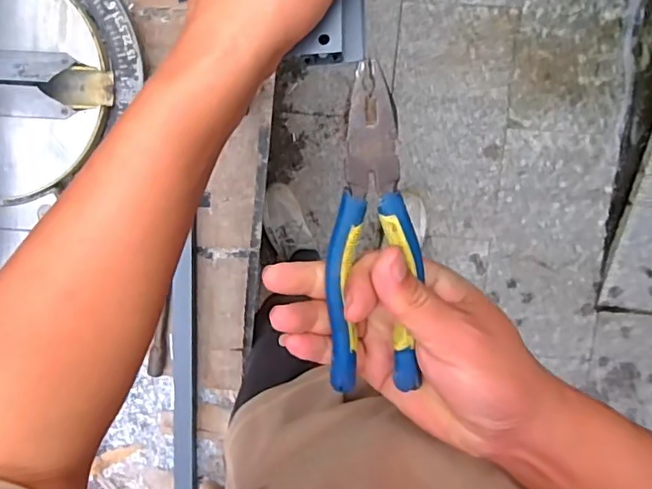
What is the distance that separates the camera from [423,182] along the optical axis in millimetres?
1453

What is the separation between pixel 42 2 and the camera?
56.7cm

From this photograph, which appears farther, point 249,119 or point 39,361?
point 249,119

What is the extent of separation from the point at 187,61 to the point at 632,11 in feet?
4.952

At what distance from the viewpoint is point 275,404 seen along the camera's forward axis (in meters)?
0.603

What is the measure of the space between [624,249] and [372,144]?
4.528 ft

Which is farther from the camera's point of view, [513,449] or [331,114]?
[331,114]

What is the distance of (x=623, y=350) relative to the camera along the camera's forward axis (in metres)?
1.601

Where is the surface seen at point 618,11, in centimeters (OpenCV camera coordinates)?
(70.0, -58.3, 142.7)

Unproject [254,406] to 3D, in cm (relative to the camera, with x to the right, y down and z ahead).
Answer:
(-8.7, 17.9, 62.1)

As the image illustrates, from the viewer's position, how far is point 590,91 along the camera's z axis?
4.741 ft

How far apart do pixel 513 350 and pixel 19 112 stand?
59.2cm

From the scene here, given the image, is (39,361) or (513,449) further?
(513,449)

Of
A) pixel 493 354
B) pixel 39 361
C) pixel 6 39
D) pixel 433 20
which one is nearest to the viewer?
pixel 39 361

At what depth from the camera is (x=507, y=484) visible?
370 millimetres

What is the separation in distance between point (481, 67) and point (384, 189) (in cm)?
122.4

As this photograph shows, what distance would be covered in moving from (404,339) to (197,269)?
0.458 meters

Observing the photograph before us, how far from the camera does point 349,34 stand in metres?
0.315

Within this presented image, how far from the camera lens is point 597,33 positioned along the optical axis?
1.424 m

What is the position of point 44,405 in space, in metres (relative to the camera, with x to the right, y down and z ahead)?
(-0.134, 0.076, 0.244)

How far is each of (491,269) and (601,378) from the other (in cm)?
41.5

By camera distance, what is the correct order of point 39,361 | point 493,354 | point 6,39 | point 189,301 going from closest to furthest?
point 39,361, point 493,354, point 6,39, point 189,301

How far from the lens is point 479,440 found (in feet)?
1.119
